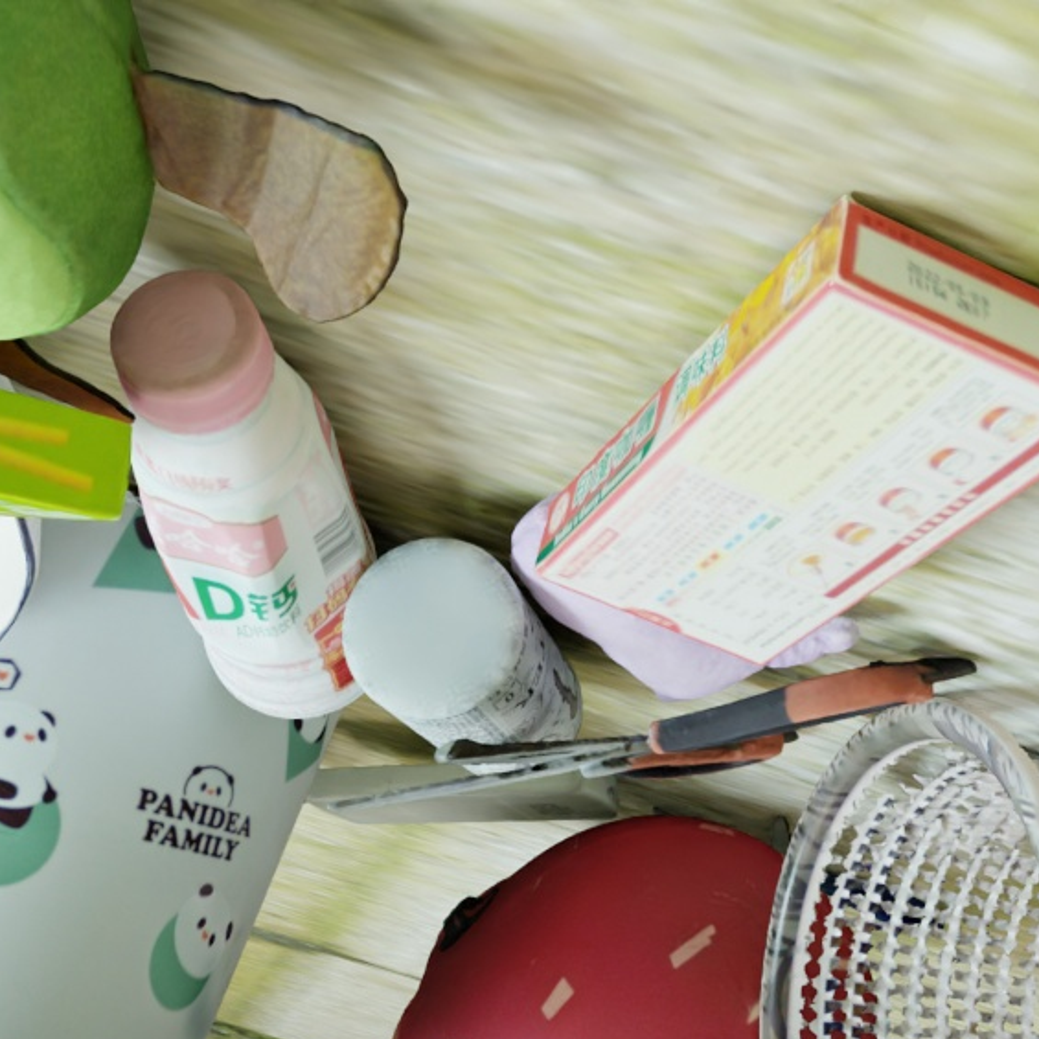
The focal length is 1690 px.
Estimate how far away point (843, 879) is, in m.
0.853
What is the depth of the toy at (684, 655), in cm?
53.3
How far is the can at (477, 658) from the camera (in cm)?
58.6
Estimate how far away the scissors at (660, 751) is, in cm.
58.4
